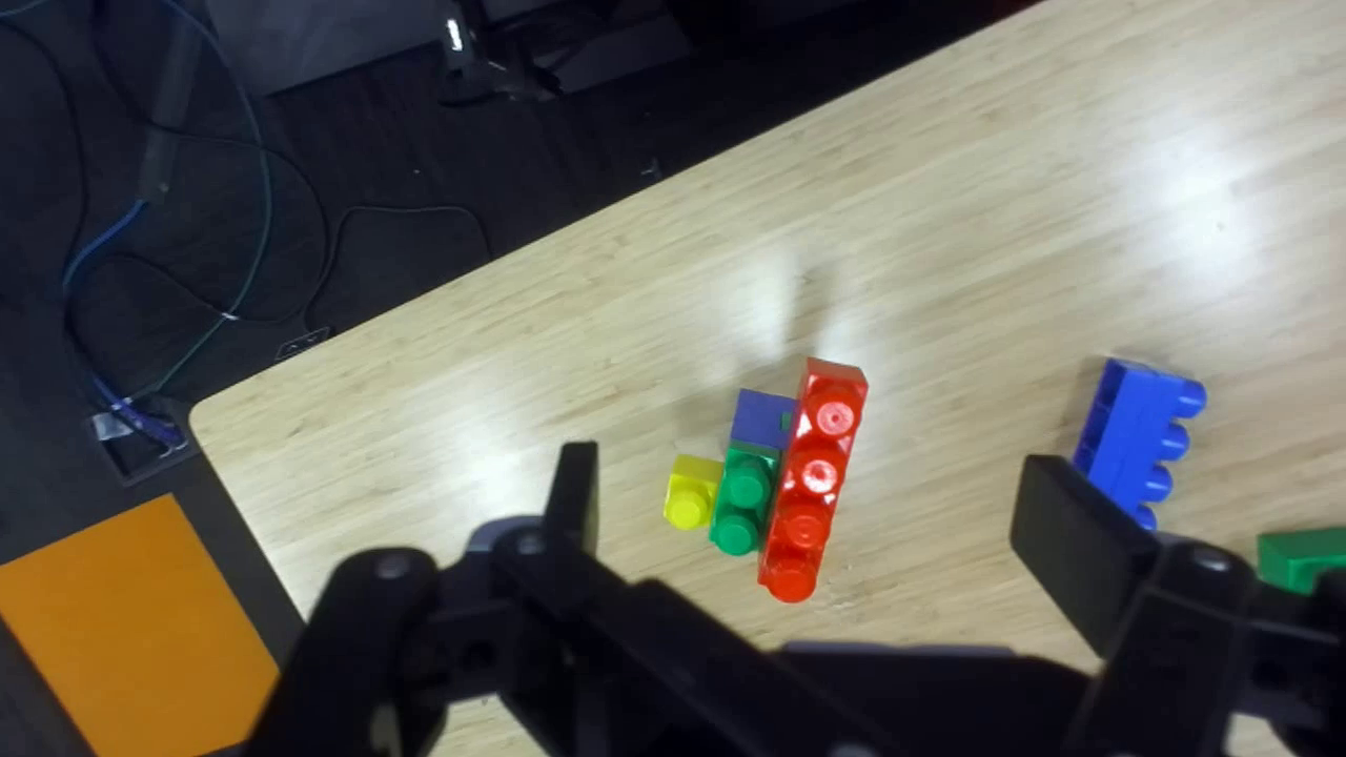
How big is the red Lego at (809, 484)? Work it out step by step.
Real span ~ 13.7 cm
Opposite edges: (781, 599), (839, 364)
Span in the image = sqrt((839 - 781)**2 + (599 - 364)**2) = 242 px
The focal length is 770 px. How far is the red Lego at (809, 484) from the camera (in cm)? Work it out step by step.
Distance from the camera = focal length * real span / span in the image = 770 * 13.7 / 242 = 43.6 cm
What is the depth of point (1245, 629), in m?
0.09
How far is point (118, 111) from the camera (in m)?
1.50
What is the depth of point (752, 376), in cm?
57.5
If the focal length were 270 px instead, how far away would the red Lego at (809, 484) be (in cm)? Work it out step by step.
Distance from the camera = focal length * real span / span in the image = 270 * 13.7 / 242 = 15.3 cm
